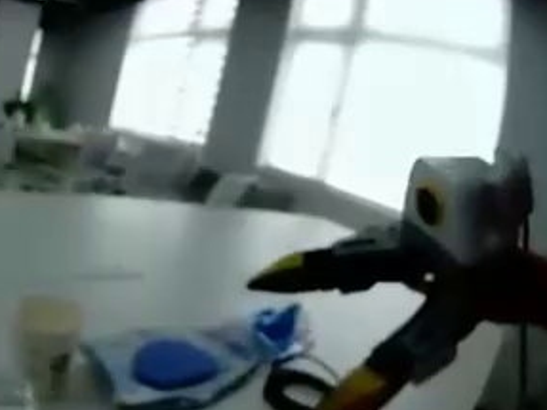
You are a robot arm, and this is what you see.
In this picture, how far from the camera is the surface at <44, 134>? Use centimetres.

Approx. 294.7 centimetres

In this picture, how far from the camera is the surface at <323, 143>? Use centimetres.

Approx. 294.6 centimetres

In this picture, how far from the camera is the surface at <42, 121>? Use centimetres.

Approx. 319.7 centimetres

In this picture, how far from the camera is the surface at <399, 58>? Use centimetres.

Approx. 258.6 centimetres

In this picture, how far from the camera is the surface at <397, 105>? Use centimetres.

Approx. 260.0 centimetres

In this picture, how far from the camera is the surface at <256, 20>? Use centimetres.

Approx. 334.9 centimetres

